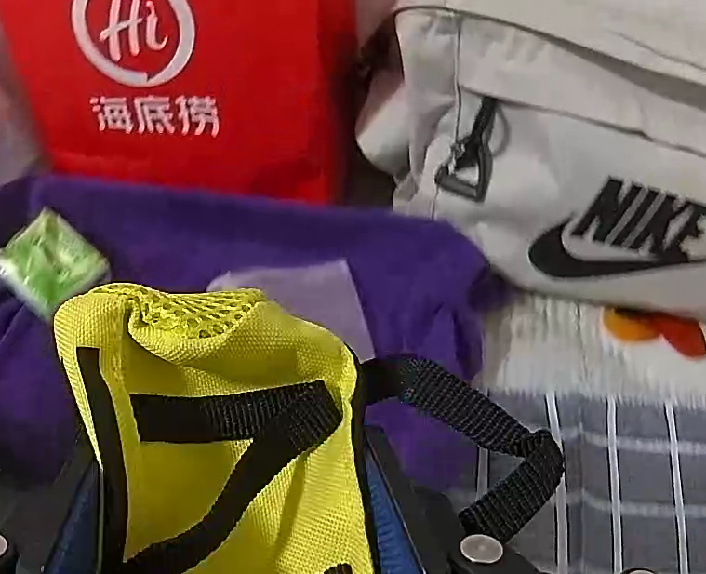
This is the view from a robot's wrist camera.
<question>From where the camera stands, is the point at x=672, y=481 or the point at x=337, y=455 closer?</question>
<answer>point at x=337, y=455</answer>
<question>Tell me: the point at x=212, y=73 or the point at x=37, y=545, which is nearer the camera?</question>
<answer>point at x=37, y=545</answer>
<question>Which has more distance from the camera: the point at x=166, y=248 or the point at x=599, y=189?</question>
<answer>point at x=166, y=248</answer>
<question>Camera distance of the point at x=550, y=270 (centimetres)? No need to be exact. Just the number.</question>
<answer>35</answer>
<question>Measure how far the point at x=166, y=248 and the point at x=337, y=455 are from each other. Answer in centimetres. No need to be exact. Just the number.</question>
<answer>30</answer>
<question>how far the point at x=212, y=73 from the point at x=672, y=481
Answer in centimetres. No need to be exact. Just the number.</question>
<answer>36</answer>
